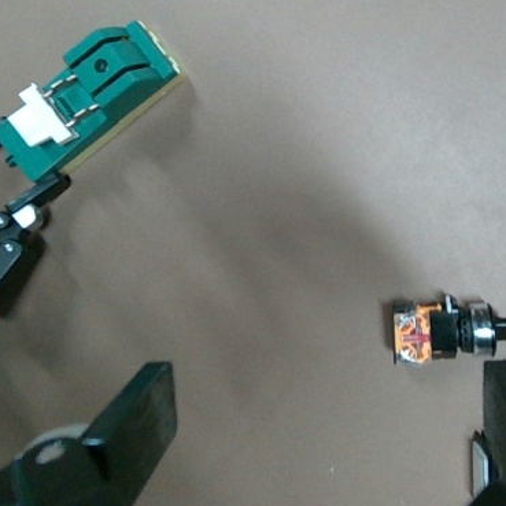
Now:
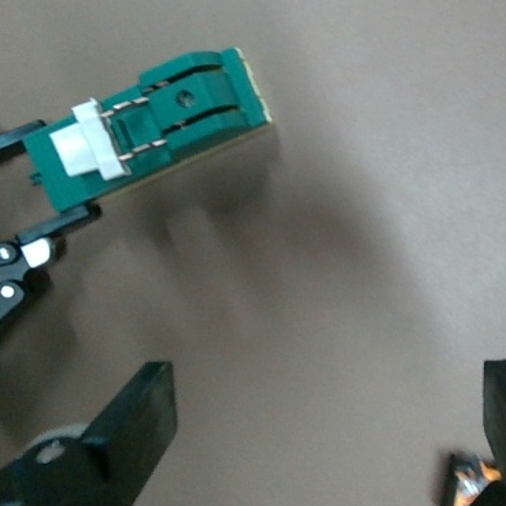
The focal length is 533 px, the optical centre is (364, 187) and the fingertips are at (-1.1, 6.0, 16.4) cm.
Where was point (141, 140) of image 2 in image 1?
[79, 107]
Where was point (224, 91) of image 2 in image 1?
[133, 54]
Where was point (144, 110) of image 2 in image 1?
[77, 85]
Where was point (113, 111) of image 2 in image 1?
[51, 90]
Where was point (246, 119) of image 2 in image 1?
[157, 73]
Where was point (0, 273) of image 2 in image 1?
[0, 236]
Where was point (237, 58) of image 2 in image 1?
[141, 28]
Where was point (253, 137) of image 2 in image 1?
[171, 90]
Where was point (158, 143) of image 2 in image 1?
[93, 107]
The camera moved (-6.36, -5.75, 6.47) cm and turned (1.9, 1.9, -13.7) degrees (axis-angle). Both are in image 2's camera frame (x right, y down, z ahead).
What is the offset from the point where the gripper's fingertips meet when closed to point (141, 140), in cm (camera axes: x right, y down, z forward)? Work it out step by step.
Match in image 1: (79, 107)
Lens distortion: small
With the camera's turn undone = (79, 107) rotated by (-1.9, -1.9, 13.7) degrees = (83, 56)
Parallax in y = 56 - 140 = -84 px
Pixels from centre = 56 - 187 = -131 px
Depth = (focal length * move down - pixels from centre * move ahead) / parallax = (533 * (-5.75) - (-131) * 6.47) / (-84) = (-3064.75 - (-847.57)) / (-84) = -2217.18 / (-84) = 26.4 cm
Right of the camera = (x - centre x) * depth / focal length = (141 - 364) * 26.4 / 533 = -11.0 cm
Down from the camera = (y - centre y) * depth / focal length = (140 - 187) * 26.4 / 533 = -2.3 cm
From the fingertips = (right, down, depth) - fingertips = (-11.0, -2.3, 26.4) - (-1.1, 6.0, 16.4) = (-9.9, -8.3, 10.0) cm
Is that point where the fingertips would close? no
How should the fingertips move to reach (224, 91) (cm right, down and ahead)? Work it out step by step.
Match in image 1: (133, 54)
Lens distortion: small
With the camera's turn undone = (133, 54) rotated by (-1.9, -1.9, 13.7) degrees = (151, 18)
Parallax in x = 151 - 224 = -73 px
Pixels from centre = 151 - 364 = -213 px
Depth = (focal length * move right - pixels from centre * move ahead) / parallax = (533 * (-6.36) - (-213) * 6.47) / (-73) = (-3389.88 - (-1378.11)) / (-73) = -2011.77 / (-73) = 27.6 cm
Right of the camera = (x - centre x) * depth / focal length = (224 - 364) * 27.6 / 533 = -7.2 cm
Down from the camera = (y - centre y) * depth / focal length = (91 - 187) * 27.6 / 533 = -5.0 cm
From the fingertips = (right, down, depth) - fingertips = (-7.2, -5.0, 27.6) - (-1.1, 6.0, 16.4) = (-6.1, -11.0, 11.2) cm
Is that point where the fingertips would close? no
